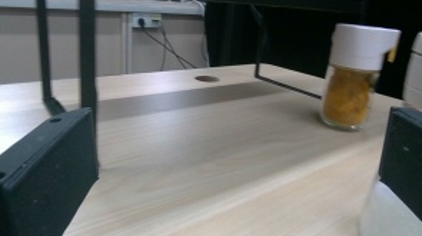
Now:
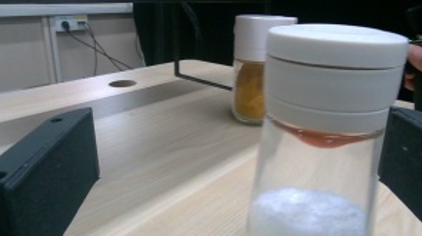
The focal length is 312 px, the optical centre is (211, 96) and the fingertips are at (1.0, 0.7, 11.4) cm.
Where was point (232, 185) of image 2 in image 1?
[330, 178]
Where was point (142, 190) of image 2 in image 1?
[233, 173]
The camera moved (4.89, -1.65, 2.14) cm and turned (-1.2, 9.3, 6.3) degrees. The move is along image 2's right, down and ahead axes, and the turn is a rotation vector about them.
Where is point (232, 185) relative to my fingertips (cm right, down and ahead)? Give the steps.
Match in image 1: (330, 178)
Lens distortion: small
Corrected for the turn = (330, 178) rotated by (1.2, -9.3, -6.3) degrees = (282, 157)
Parallax in x = 282 - 232 = 50 px
Pixels from centre = 282 - 211 = 71 px
Depth = (focal length · move right - pixels from centre · move ahead) / parallax = (312 · 4.89 - 71 · 2.14) / 50 = (1525.68 - 151.94) / 50 = 1373.74 / 50 = 27.5 cm
Right of the camera = (x - centre x) · depth / focal length = (232 - 211) · 27.5 / 312 = 1.9 cm
Down from the camera = (y - centre y) · depth / focal length = (185 - 96) · 27.5 / 312 = 7.8 cm
Offset = (right, down, depth) - fingertips = (1.9, 7.8, 27.5) - (1.0, 0.7, 11.4) = (0.9, 7.1, 16.1) cm
Between the fingers? no
